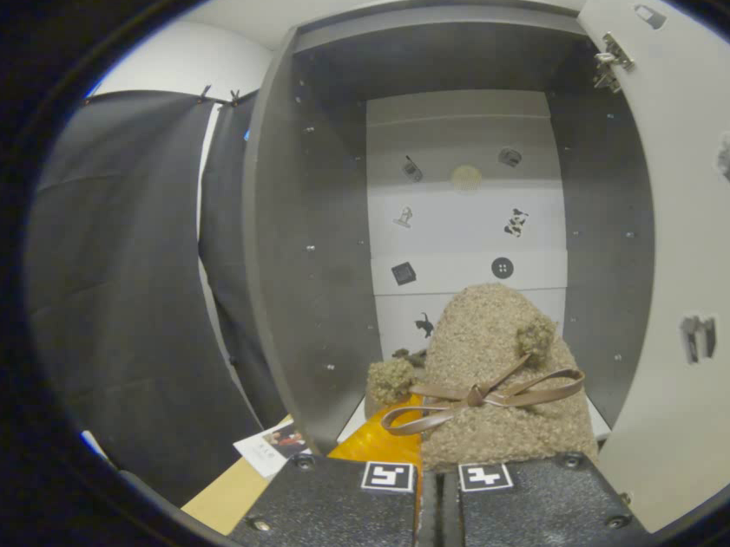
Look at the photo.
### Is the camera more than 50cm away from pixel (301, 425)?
no

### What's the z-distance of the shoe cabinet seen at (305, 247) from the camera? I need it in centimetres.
28.9cm

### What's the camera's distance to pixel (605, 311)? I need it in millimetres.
250mm

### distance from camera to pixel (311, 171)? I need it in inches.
11.6in

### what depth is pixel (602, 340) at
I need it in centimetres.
25.1cm

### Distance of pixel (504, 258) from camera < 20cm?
no

